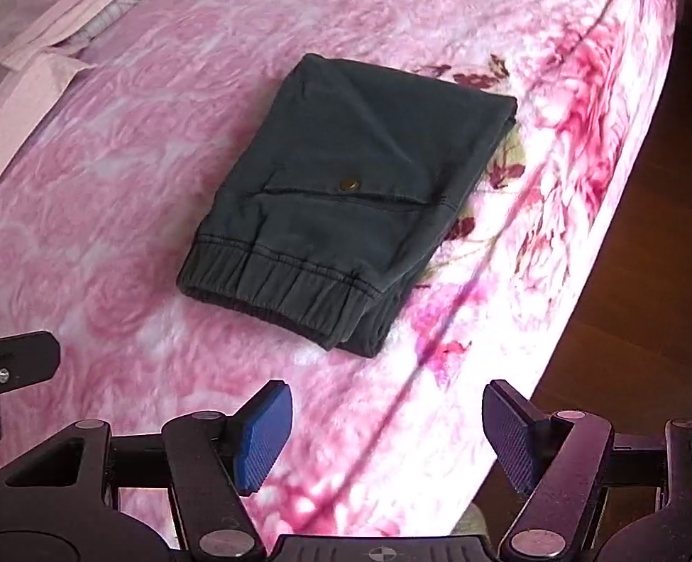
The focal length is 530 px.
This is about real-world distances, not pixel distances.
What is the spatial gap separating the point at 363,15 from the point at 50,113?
534 mm

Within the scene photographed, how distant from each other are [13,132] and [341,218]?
2.021 ft

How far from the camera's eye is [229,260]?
0.406 m

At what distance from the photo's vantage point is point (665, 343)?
2.660ft

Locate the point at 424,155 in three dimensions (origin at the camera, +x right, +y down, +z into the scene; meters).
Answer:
(0.066, -0.105, 0.436)

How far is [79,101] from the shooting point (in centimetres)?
75.2

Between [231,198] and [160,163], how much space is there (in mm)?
232

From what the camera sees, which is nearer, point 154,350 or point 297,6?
point 154,350

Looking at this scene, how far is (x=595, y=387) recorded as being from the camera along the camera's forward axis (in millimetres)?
815

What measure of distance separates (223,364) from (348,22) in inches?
18.85

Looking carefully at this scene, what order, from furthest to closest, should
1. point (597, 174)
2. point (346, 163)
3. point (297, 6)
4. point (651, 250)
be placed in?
point (651, 250)
point (297, 6)
point (597, 174)
point (346, 163)

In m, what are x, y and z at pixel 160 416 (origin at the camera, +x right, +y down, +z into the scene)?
(-0.164, 0.119, 0.438)

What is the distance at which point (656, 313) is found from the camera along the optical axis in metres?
0.839

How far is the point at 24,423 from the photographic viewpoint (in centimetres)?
48.0

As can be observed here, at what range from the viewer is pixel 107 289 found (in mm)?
535

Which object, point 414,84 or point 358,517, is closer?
point 358,517

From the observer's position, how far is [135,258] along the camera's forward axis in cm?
54.5

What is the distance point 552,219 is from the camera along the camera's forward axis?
48.9 cm

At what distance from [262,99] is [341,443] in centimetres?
43.0

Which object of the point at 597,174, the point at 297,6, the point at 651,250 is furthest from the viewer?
the point at 651,250

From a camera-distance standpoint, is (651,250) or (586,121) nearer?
(586,121)

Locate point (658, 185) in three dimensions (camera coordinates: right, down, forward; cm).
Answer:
(64.2, -19.5, 95.1)

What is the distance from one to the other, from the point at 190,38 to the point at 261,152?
41.8cm
